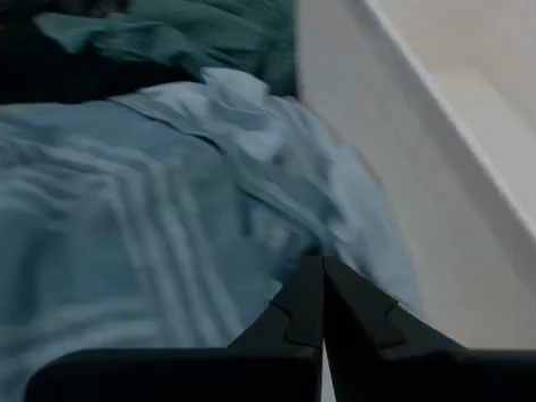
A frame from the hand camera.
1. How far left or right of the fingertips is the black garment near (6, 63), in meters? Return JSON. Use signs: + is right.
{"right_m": -0.30}
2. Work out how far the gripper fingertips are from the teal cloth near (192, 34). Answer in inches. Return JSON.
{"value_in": 14}
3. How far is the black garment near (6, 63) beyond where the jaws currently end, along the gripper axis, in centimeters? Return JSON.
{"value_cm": 31}
